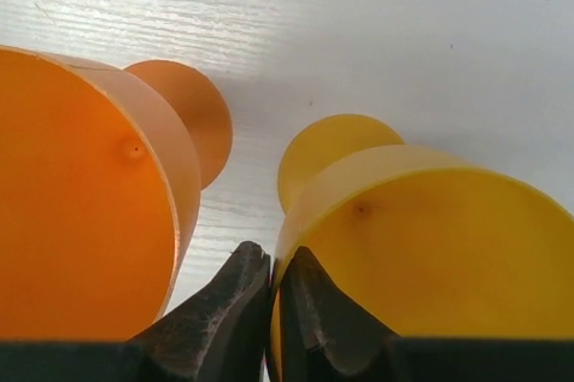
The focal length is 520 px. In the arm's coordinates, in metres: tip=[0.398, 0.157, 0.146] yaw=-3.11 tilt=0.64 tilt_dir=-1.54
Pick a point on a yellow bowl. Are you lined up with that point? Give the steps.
Yellow bowl: pixel (446, 245)
Spot straight below the gripper: (276, 162)
Offset right in the image ≈ 0.060 m
Offset up in the image ≈ -0.008 m
Image right, in the arm's axes = (cos(yaw), sin(yaw)) = (cos(-3.11), sin(-3.11)) = (-1.000, -0.032)
Image up, in the arm's axes = (-sin(yaw), cos(yaw)) = (0.032, -1.000)
Move = offset right · image right + offset up · image up = 0.060 · (-1.000, -0.032) + (-0.008) · (0.032, -1.000) = (-0.060, 0.006) m
Target = tip + move = (0.398, 0.157) + (-0.060, 0.006) = (0.338, 0.163) m
Length of the move = √((-0.060)² + 0.006²) = 0.060 m
Lined up (within 0.02 m)? 0.060 ≥ 0.02, so no
